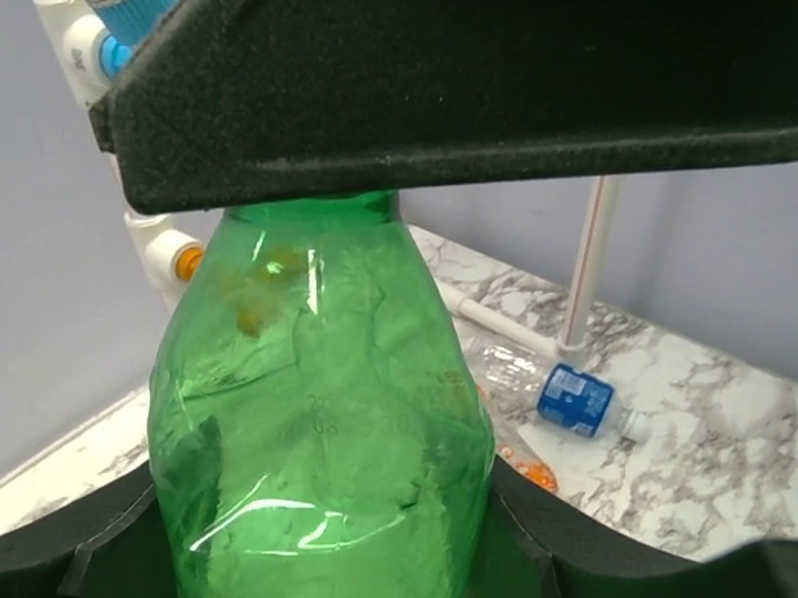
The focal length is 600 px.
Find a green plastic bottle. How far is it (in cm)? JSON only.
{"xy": [318, 430], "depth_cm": 8.2}
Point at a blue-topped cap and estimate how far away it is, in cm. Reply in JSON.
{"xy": [132, 9], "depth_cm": 27.8}
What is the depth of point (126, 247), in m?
0.69
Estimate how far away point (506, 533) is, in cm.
8.4
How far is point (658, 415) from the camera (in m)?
0.70
